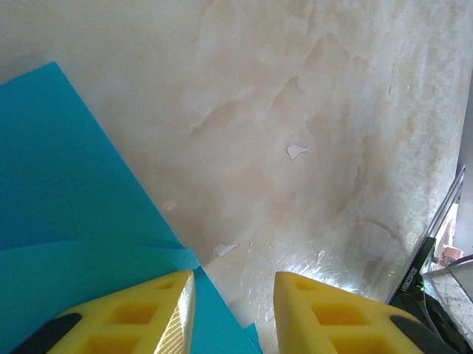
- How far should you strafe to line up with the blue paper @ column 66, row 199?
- Left by 3.7 cm
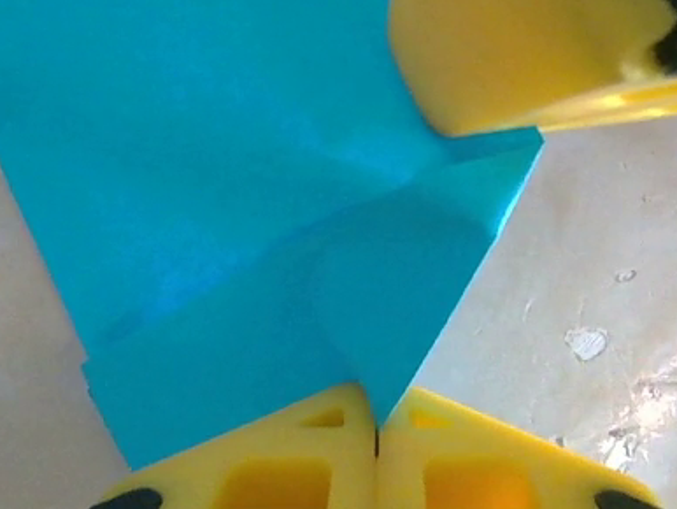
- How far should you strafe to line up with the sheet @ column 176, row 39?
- Left by 4.1 cm
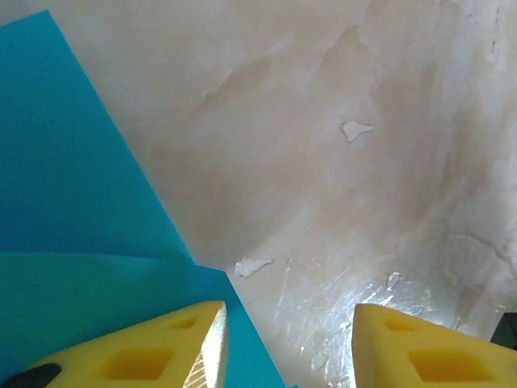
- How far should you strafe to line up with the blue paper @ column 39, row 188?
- Left by 4.0 cm
